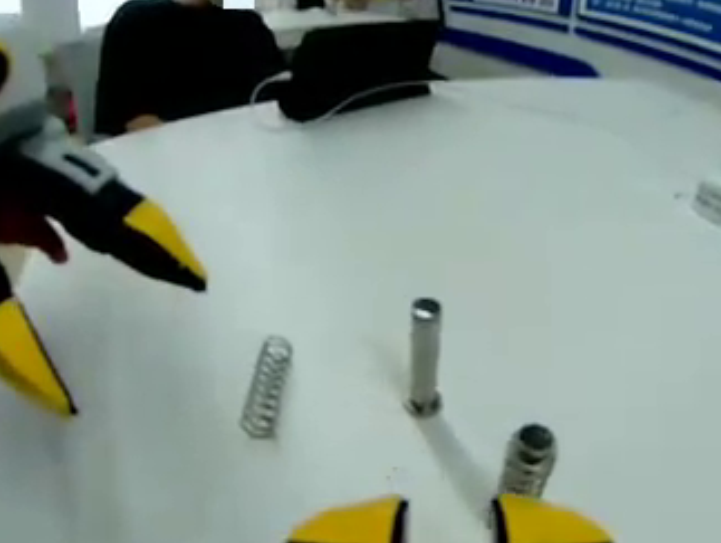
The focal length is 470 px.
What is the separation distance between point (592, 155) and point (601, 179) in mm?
71

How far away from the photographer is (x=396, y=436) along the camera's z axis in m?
0.194

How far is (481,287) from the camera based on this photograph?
27.7 cm

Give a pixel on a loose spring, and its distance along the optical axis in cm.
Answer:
[262, 387], 20.9 cm

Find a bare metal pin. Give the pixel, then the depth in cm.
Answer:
[427, 358], 18.4 cm

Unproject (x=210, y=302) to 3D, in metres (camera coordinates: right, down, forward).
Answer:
(-0.092, 0.019, 0.278)

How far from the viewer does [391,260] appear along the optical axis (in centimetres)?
30.7

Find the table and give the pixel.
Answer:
(623, 307)

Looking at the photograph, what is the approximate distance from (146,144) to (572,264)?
0.528m

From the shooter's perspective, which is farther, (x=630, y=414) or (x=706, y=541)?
(x=630, y=414)

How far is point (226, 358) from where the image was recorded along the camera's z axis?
0.786ft

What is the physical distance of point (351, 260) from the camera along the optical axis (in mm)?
309

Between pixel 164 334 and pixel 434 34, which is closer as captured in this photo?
pixel 164 334

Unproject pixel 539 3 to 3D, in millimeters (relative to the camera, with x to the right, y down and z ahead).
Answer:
(1112, -1821, 2614)

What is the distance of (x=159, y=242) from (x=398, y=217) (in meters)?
0.212

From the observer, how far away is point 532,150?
1.546 ft

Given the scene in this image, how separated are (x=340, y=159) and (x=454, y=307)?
0.810ft

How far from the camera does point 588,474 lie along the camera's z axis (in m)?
0.166

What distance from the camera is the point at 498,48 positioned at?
3195 mm

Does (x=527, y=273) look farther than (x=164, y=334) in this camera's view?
Yes
